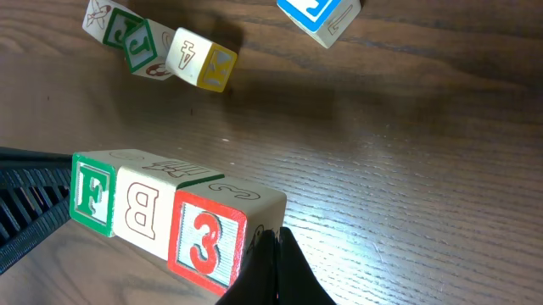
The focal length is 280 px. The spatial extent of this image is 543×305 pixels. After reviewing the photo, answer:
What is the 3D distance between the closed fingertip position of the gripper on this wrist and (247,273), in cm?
3.2

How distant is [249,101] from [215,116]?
1.22 inches

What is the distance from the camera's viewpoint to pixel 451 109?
0.461 ft

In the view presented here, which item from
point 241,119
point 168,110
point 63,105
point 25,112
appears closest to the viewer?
point 241,119

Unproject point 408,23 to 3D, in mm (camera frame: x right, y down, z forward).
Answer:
(75, -69, 147)

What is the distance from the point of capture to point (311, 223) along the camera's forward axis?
0.579 ft

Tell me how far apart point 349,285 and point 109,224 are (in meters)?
0.139

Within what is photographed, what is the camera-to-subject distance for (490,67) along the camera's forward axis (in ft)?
0.435

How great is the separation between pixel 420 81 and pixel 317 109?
0.189ft

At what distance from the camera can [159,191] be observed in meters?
0.095

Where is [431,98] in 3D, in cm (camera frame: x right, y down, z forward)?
(8.6, -2.8, 14.4)

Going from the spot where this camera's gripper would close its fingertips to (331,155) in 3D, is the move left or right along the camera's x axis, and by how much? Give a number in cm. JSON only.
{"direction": "right", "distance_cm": 3.8}

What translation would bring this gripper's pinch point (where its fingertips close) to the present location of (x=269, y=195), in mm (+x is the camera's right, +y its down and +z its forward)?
(0, -19, 6)

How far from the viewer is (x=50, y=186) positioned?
0.423 feet

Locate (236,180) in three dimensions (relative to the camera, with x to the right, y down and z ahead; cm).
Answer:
(-1.3, 1.2, 11.0)

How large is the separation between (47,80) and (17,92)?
0.066 meters

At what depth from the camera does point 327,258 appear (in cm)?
17.3

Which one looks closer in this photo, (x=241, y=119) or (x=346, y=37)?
(x=346, y=37)

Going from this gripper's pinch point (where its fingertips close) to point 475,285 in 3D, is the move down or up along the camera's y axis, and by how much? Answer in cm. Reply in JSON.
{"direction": "down", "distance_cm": 3.5}

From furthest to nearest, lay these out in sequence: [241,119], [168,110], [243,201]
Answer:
[168,110] → [241,119] → [243,201]

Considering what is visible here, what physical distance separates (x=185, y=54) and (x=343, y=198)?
13.3cm

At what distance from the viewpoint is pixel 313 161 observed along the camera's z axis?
0.570 feet

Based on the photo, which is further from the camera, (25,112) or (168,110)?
(25,112)

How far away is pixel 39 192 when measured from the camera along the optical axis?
4.97 inches

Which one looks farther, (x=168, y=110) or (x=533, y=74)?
(x=168, y=110)

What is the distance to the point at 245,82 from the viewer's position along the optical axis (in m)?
0.191

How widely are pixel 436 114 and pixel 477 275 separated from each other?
3.36 inches
